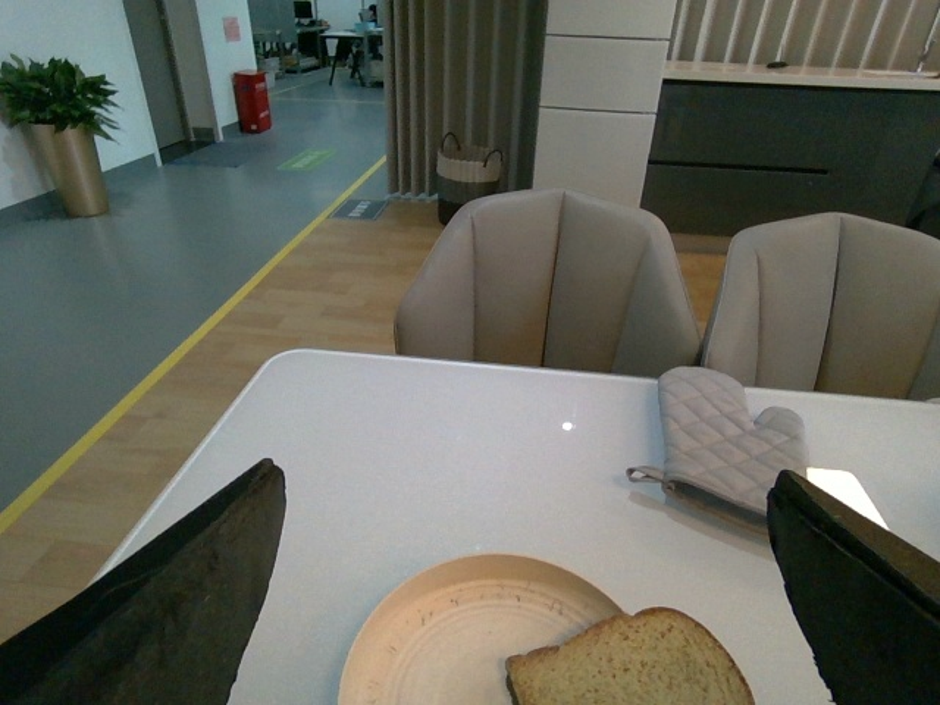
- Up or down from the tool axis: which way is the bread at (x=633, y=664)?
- In gripper coordinates, pointing straight at the bread at (x=633, y=664) requires the gripper to move down.
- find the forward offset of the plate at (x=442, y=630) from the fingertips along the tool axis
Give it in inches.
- Approximately 8.2 inches.
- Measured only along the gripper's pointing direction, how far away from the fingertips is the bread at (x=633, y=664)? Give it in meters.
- Roughly 0.156 meters.
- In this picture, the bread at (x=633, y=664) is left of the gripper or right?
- It's right for the bread at (x=633, y=664).
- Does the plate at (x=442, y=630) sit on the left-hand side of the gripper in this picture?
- Yep
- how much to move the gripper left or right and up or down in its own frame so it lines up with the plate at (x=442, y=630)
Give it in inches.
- It's 1.1 inches left and 13.2 inches down in the gripper's frame.
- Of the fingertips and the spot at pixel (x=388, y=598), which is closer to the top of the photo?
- The fingertips are closer to the top edge than the spot at pixel (x=388, y=598).
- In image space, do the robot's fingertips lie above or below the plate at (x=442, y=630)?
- In the frame, the robot's fingertips are above the plate at (x=442, y=630).
